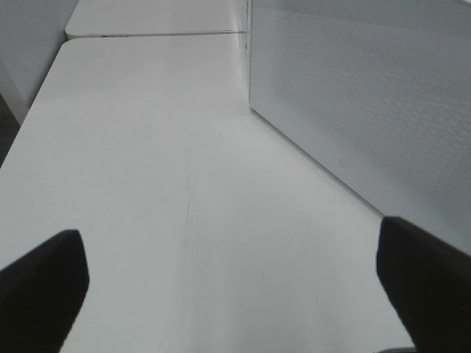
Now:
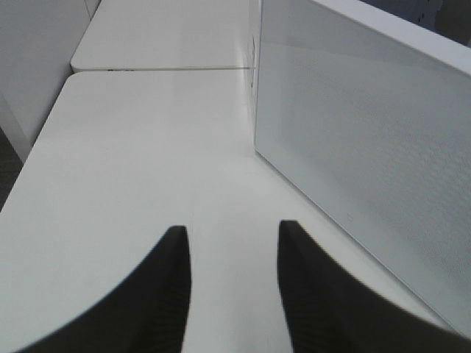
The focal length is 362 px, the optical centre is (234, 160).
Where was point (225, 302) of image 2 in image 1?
[222, 244]
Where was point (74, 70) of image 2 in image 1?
[68, 37]
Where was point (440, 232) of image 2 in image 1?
[427, 165]
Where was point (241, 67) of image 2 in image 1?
[236, 31]
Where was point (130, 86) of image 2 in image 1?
[125, 51]
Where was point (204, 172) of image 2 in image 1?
[200, 129]
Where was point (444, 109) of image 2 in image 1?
[430, 37]
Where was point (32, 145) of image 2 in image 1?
[28, 108]
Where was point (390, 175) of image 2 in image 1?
[380, 114]
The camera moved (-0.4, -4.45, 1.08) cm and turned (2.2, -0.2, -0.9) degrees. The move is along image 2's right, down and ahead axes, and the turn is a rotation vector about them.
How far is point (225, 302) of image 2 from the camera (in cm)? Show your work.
Same point in image 1: (222, 244)
Lens distortion: small
Without the rotation = (222, 244) rotated by (-2.2, 0.2, 0.9) degrees = (222, 259)
Parallax in y = 259 - 302 = -43 px
Pixels from centre = 259 - 160 = 99 px
Depth = (focal length * move down - pixels from centre * move ahead) / parallax = (362 * (-4.45) - 99 * 1.08) / (-43) = (-1610.9 - 106.92) / (-43) = -1717.82 / (-43) = 39.9 cm
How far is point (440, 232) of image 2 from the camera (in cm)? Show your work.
Same point in image 1: (427, 165)
Lens distortion: small
Without the rotation = (427, 165) rotated by (-2.2, 0.2, 0.9) degrees = (429, 182)
Parallax in y = 182 - 232 = -50 px
Pixels from centre = 182 - 160 = 22 px
Depth = (focal length * move down - pixels from centre * move ahead) / parallax = (362 * (-4.45) - 22 * 1.08) / (-50) = (-1610.9 - 23.76) / (-50) = -1634.66 / (-50) = 32.7 cm
